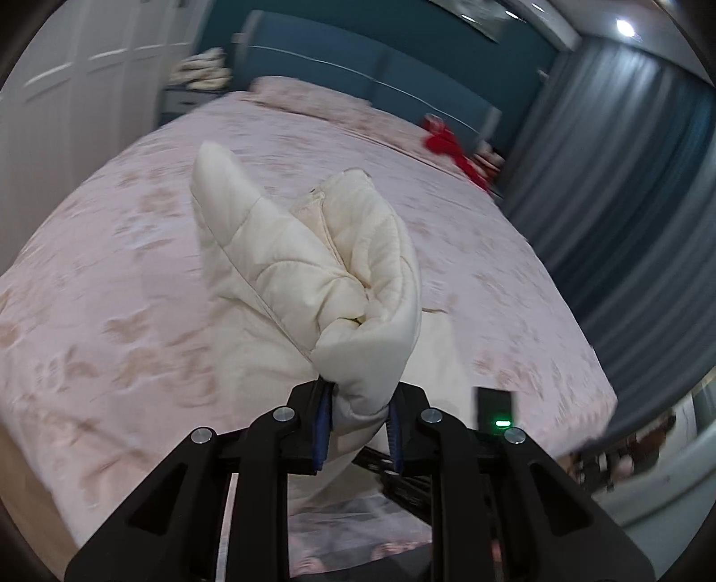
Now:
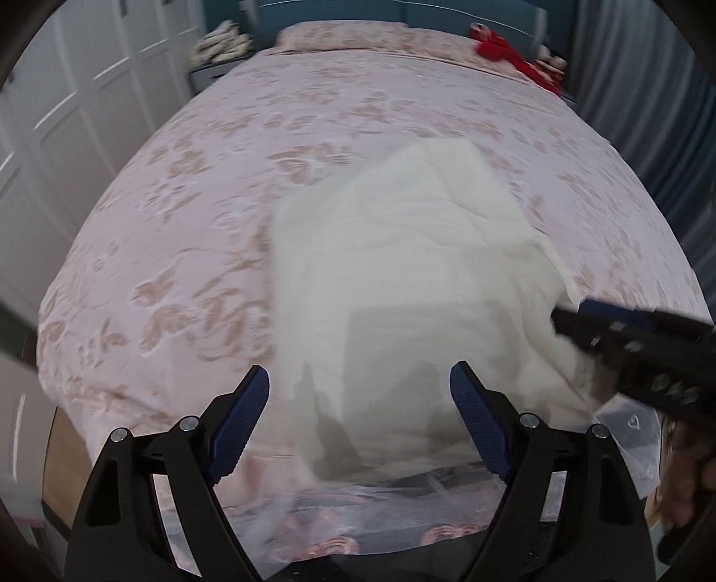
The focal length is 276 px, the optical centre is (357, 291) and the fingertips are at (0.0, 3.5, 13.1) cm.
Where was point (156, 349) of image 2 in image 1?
[133, 389]
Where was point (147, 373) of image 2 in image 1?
[123, 410]
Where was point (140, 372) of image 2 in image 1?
[115, 409]
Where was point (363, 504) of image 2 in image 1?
[321, 529]
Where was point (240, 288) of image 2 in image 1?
[213, 346]
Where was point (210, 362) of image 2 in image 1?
[189, 408]
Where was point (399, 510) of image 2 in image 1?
[351, 532]
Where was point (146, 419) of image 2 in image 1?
[124, 454]
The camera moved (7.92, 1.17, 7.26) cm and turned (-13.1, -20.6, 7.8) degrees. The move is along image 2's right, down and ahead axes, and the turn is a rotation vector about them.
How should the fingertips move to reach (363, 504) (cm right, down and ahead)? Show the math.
Same point in image 1: (321, 529)
Lens distortion: significant, but it mostly cancels in the depth
Corrected for the turn = (321, 529) rotated by (13.1, 20.6, -7.8) degrees = (445, 438)
Shift in x = 445 - 363 = 82 px
Pixels from centre = 445 - 357 = 88 px
Depth = (focal length * move right - pixels from centre * move ahead) / shift = (276 * 7.92 - 88 * 7.26) / 82 = (2185.92 - 638.88) / 82 = 1547.04 / 82 = 18.9 cm
Right of the camera ~ 0.5 cm
Down from the camera ~ 18.8 cm
Offset = (right, down, depth) - fingertips = (0.5, 18.8, 18.9) - (0.0, 3.5, 13.1) = (0.5, 15.3, 5.8) cm
If I closed now, would that point be between the fingertips? no
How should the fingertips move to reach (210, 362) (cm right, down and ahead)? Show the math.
Same point in image 1: (189, 408)
Lens distortion: too large to triangulate
Depth by eye ~ 24.4 cm
Right of the camera ~ -14.9 cm
Down from the camera ~ 7.2 cm
Offset = (right, down, depth) - fingertips = (-14.9, 7.2, 24.4) - (0.0, 3.5, 13.1) = (-14.9, 3.7, 11.3) cm
If I closed now, would that point be between the fingertips? no
